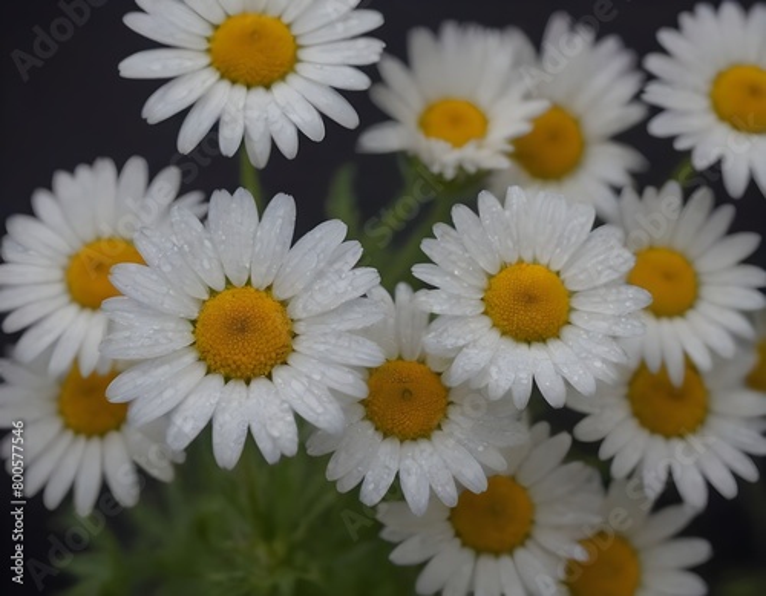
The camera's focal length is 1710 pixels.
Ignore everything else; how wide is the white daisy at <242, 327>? 0.038 meters
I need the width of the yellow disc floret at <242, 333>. 0.014 meters
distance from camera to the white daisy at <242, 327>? 0.244 meters
